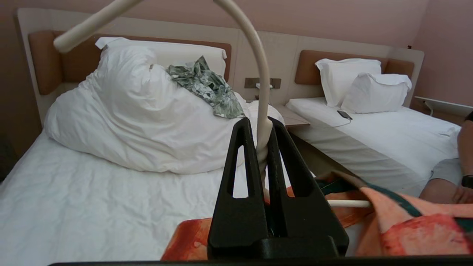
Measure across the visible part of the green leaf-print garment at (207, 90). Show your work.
Actual size ≈ 31.6 cm
Endpoints: (186, 66), (233, 118)
Size in the image = sqrt((233 - 186)^2 + (118 - 66)^2) = 70 px
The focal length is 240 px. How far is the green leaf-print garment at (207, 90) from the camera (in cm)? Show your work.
Distance from the camera = focal length * actual size / size in the image = 240 * 31.6 / 70 = 108.3 cm
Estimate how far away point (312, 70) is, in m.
2.15
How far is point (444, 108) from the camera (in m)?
2.21
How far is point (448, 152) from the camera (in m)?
1.44
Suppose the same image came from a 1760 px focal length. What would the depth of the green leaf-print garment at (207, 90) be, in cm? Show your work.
Distance from the camera = focal length * actual size / size in the image = 1760 * 31.6 / 70 = 794.5 cm
